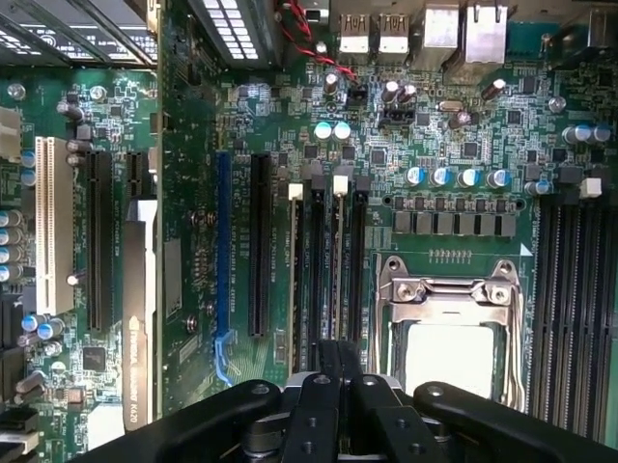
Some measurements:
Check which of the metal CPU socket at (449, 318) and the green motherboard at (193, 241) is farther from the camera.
The metal CPU socket

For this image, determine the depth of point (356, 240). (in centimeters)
18.9 centimeters

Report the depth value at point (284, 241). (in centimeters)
19.2 centimeters

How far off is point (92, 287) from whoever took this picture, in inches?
7.3 inches

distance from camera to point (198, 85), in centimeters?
15.0 centimeters

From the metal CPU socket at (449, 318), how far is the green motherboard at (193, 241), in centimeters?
12.7 centimeters

